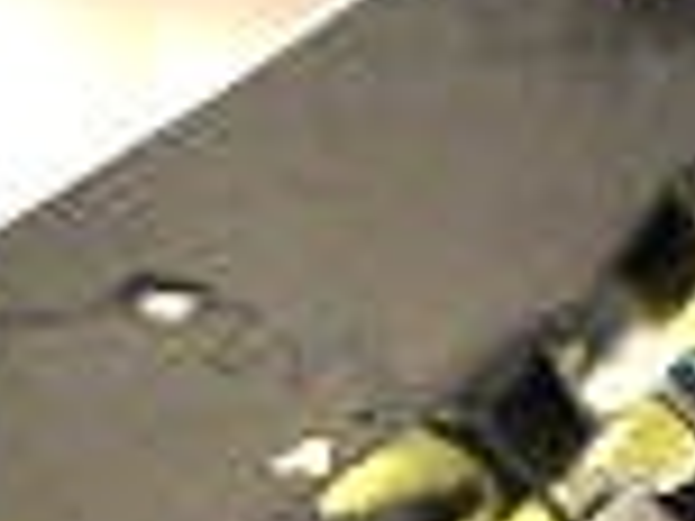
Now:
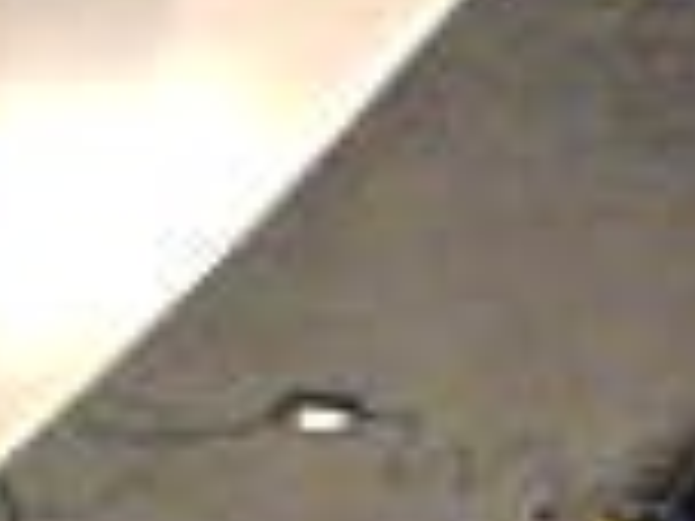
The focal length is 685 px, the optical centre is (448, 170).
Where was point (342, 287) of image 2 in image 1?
[197, 172]
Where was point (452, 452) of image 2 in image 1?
[282, 349]
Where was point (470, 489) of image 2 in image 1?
[298, 387]
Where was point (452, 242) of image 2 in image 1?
[305, 133]
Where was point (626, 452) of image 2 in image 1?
[442, 358]
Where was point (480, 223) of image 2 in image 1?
[333, 117]
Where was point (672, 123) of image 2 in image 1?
[515, 39]
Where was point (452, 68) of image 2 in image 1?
out of view
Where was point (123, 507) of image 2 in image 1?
out of view
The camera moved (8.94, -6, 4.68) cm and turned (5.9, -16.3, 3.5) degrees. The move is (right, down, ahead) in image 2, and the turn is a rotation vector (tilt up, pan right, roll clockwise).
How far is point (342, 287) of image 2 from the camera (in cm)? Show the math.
Match in image 1: (197, 172)
Lens distortion: too large to triangulate
Depth ≈ 114.6 cm
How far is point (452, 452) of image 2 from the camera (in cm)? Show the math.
Match in image 1: (282, 349)
Lens distortion: too large to triangulate
Depth ≈ 156.2 cm
